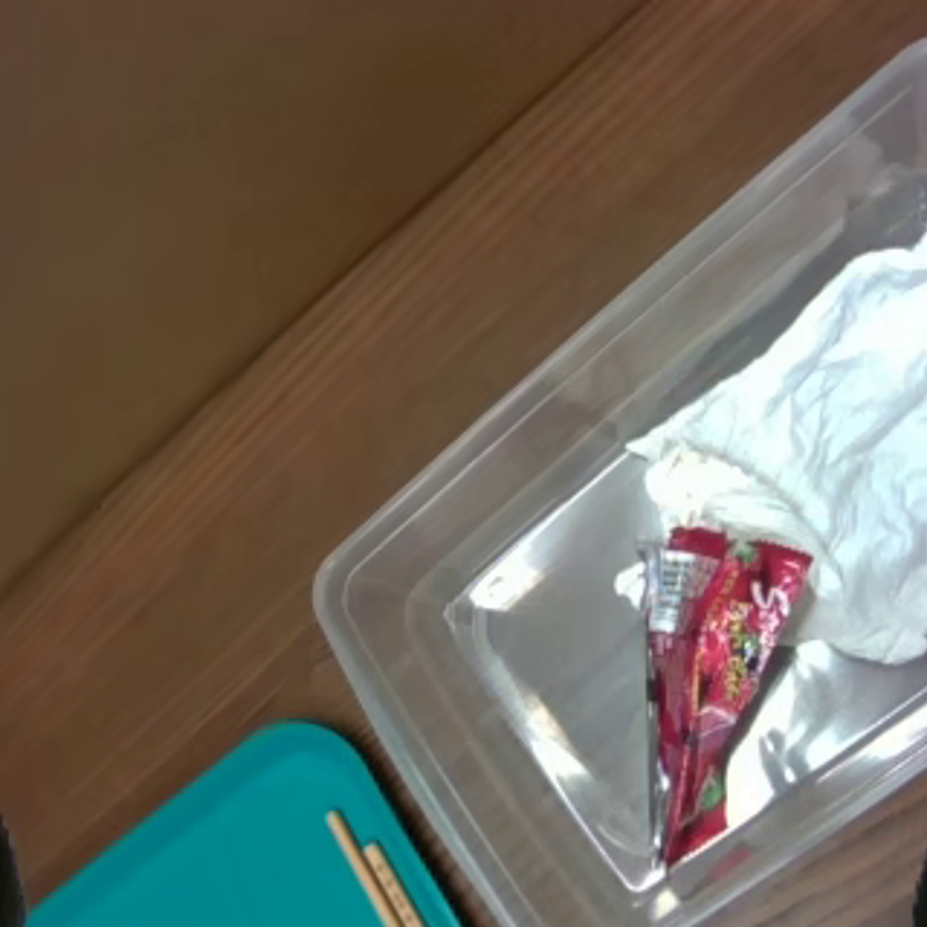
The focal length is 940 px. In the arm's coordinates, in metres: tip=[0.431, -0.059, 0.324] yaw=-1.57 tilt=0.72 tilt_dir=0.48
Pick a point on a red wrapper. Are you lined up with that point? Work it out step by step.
Red wrapper: pixel (711, 682)
Where the gripper would land if lowered vertically: (763, 746)
Offset right in the picture: about -0.013 m
Offset up in the picture: about 0.026 m
Picture right, in the arm's axes = (cos(yaw), sin(yaw)) = (cos(-1.57), sin(-1.57)) = (0.001, -1.000)
Picture up, in the arm's axes = (-sin(yaw), cos(yaw)) = (1.000, 0.001)
Move = offset right * picture right + offset up * picture up = -0.013 * (0.001, -1.000) + 0.026 * (1.000, 0.001) = (0.026, 0.013) m
Goal = tip + move = (0.431, -0.059) + (0.026, 0.013) = (0.457, -0.046) m
Distance to move = sqrt(0.026^2 + 0.013^2) = 0.029 m
Lined up (within 0.02 m)? 0.029 >= 0.02, so no
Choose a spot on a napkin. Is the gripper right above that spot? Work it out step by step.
Napkin: pixel (908, 447)
Where the gripper would land if lowered vertically: (763, 746)
Offset right in the picture: about 0.064 m
Offset up in the picture: about 0.117 m
Picture right, in the arm's axes = (cos(yaw), sin(yaw)) = (cos(-1.57), sin(-1.57)) = (0.001, -1.000)
Picture up, in the arm's axes = (-sin(yaw), cos(yaw)) = (1.000, 0.001)
Move = offset right * picture right + offset up * picture up = 0.064 * (0.001, -1.000) + 0.117 * (1.000, 0.001) = (0.117, -0.064) m
Goal = tip + move = (0.431, -0.059) + (0.117, -0.064) = (0.548, -0.123) m
Distance to move = sqrt(0.117^2 + (-0.064)^2) = 0.133 m
Lined up (within 0.02 m)? 0.133 >= 0.02, so no
